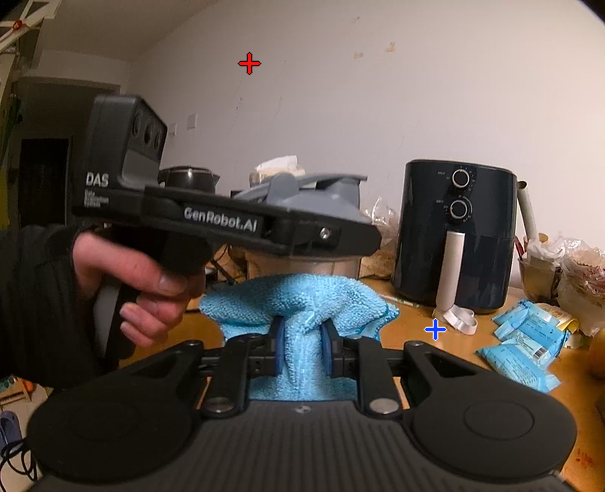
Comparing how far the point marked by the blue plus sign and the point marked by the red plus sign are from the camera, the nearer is the point marked by the blue plus sign.
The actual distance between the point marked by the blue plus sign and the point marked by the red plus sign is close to 58.7 inches.
